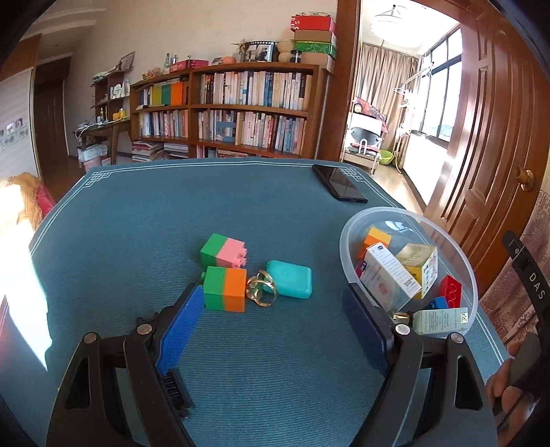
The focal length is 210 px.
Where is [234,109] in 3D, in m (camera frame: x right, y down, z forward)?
(-0.220, -0.720, 1.114)

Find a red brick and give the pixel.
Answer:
(450, 292)

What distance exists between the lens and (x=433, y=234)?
0.270 meters

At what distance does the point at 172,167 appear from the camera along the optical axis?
44.6cm

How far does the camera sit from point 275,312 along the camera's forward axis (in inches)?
7.76

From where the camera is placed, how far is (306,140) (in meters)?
1.018

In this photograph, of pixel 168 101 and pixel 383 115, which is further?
pixel 383 115

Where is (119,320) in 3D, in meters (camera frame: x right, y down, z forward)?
(-0.152, 0.091, 0.156)

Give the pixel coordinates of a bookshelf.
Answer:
(223, 109)

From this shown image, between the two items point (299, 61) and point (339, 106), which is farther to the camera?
point (339, 106)

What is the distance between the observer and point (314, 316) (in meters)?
0.196

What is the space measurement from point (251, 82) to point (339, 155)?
0.682 m

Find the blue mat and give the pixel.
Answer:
(138, 223)

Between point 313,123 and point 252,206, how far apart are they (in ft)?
2.763

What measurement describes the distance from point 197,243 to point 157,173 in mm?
267

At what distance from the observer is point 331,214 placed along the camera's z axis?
347 millimetres

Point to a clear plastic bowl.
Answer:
(347,237)

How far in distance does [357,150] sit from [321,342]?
10.098 feet

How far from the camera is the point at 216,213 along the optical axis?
0.318 metres

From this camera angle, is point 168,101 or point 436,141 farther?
point 436,141

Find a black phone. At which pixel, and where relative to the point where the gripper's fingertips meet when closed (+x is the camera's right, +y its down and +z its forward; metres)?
[339,182], offset (0.149, -0.140, 0.311)

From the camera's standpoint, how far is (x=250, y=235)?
28.3 centimetres
